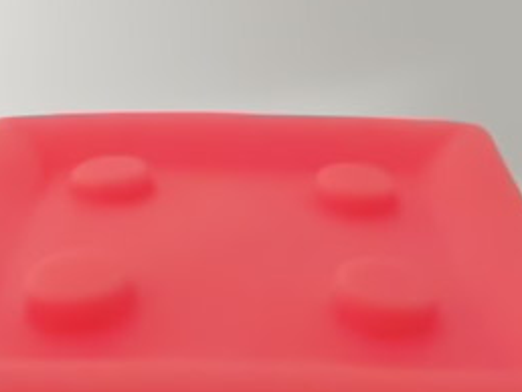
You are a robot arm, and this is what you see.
Estimate the camera's range to the spot at pixel (x=275, y=136). (Unit: millimeters)
105 mm

Q: distance between the spot at pixel (x=82, y=322) and the spot at pixel (x=318, y=17)? (Unit: millimeters)
123 mm

How much distance separates the camera from the spot at pixel (x=78, y=77)? (Unit: millimeters)
192 mm

Where along the depth axis is the spot at pixel (x=82, y=322), counting from the camera? (Unit: millimeters)
75 mm

What is the distance between the camera and the spot at pixel (x=318, y=17)? (Unit: millimeters)
189 mm

How far is the spot at pixel (x=182, y=25) from me, looking through this camera? (Unit: millimeters)
189 mm

